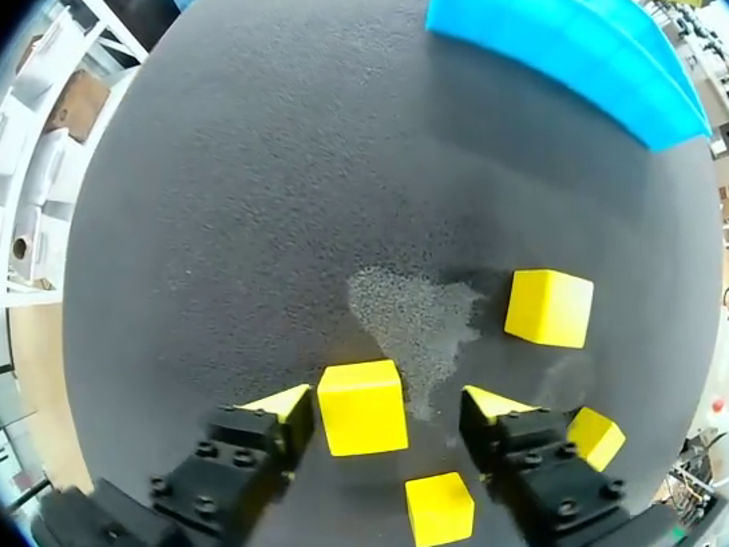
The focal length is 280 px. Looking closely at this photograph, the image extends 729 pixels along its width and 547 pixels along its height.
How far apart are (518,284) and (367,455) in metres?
0.112

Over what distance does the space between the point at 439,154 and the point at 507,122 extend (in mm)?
51

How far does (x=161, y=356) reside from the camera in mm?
120

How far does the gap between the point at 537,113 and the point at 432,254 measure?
118 mm

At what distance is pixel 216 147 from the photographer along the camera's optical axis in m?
0.125

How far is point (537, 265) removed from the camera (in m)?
0.125

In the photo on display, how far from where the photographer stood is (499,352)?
12.3 cm

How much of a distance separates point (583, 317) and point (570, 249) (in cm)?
4.9

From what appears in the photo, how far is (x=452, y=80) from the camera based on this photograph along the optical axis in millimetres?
128

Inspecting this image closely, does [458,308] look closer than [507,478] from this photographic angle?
No

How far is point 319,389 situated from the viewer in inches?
3.79

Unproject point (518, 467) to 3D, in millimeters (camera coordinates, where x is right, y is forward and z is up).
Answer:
(39, 52, -50)

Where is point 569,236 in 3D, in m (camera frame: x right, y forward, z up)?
(0.113, 0.126, 0.022)

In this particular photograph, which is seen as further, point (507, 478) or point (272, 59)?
point (272, 59)

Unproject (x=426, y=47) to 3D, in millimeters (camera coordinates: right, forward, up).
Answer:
(34, 129, 140)

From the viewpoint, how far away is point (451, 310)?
123 millimetres

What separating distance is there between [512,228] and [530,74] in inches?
4.69

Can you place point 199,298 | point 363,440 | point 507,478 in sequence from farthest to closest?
1. point 199,298
2. point 363,440
3. point 507,478

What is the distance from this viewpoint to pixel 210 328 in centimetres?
12.1

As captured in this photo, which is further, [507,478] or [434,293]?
[434,293]

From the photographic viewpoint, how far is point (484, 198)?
0.126m

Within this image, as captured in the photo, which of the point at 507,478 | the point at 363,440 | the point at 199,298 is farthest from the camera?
the point at 199,298
